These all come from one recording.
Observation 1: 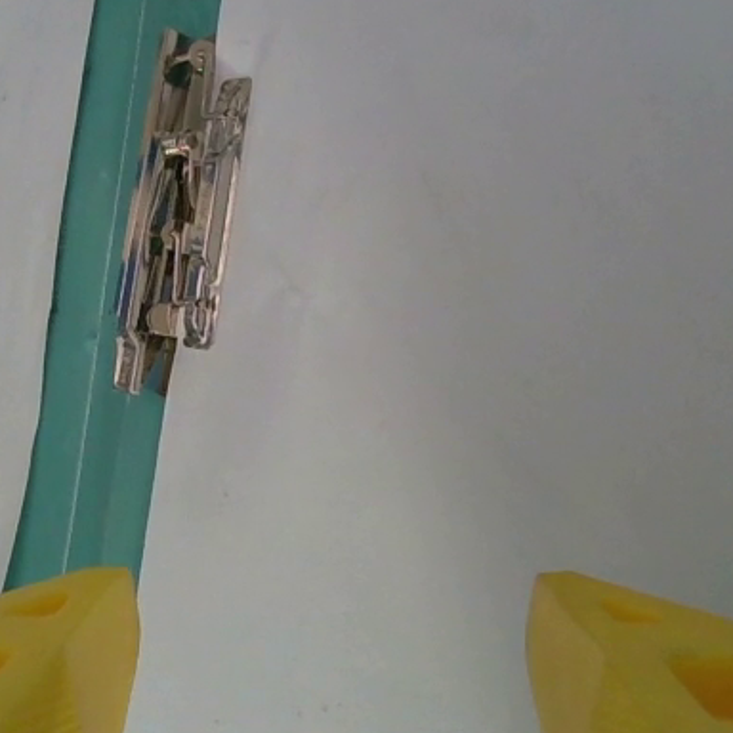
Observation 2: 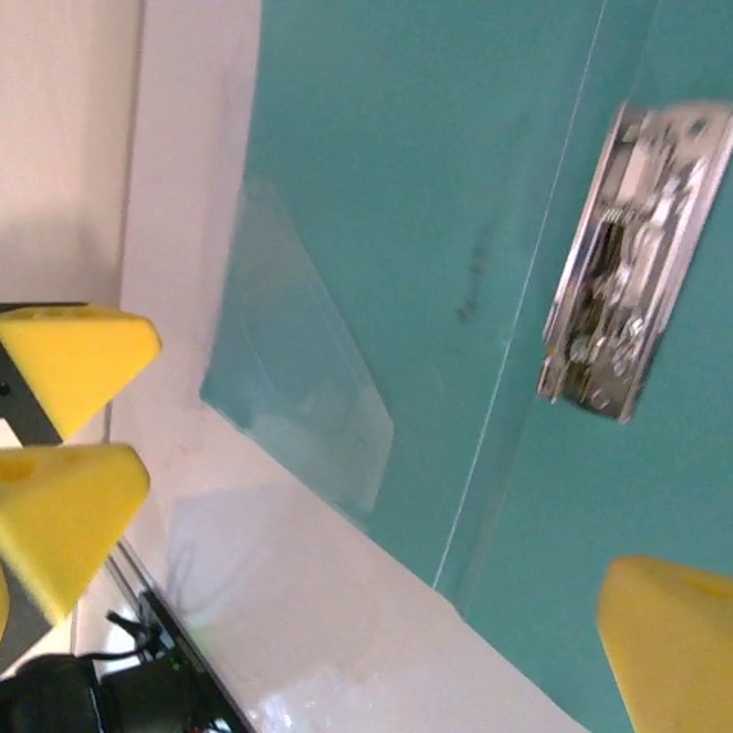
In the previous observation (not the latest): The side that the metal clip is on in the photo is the left.
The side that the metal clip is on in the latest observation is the right.
